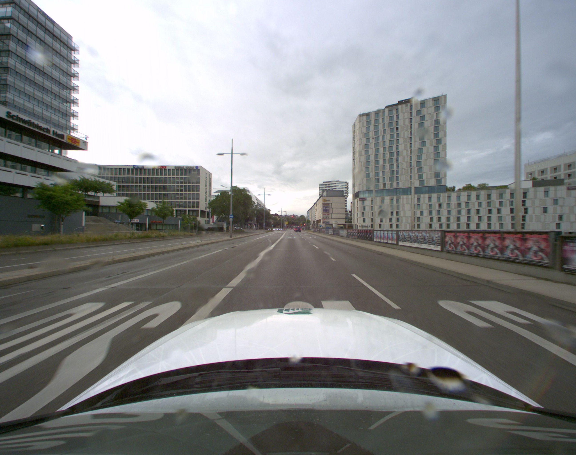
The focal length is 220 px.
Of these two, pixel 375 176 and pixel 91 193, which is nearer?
pixel 375 176

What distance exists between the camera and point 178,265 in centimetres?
933

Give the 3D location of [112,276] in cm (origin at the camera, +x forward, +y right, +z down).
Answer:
(720, -598, 167)

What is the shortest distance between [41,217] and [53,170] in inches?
325

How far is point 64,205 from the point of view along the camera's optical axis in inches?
834

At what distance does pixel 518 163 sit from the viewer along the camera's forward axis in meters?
6.79

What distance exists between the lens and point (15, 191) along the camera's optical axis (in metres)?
35.5

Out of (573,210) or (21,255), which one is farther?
(573,210)

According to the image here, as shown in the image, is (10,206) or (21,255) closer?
(21,255)

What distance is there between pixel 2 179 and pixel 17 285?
133 ft

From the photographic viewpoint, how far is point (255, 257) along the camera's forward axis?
11.4 meters

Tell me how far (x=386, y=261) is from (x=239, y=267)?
646cm

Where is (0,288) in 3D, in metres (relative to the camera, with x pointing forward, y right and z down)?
(5.82, -7.88, 1.67)

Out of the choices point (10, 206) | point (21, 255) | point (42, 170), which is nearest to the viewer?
point (21, 255)

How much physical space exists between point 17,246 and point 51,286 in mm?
16828

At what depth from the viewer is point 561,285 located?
5.05m

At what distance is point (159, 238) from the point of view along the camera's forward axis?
32527mm

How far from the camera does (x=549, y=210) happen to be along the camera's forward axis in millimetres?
78042

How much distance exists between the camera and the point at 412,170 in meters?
12.6

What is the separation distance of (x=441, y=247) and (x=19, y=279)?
48.9 ft

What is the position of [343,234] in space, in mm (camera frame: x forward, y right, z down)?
(27301, 6477, 1070)

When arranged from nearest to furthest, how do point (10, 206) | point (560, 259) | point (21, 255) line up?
point (560, 259)
point (21, 255)
point (10, 206)

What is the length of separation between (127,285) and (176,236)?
35.3 metres
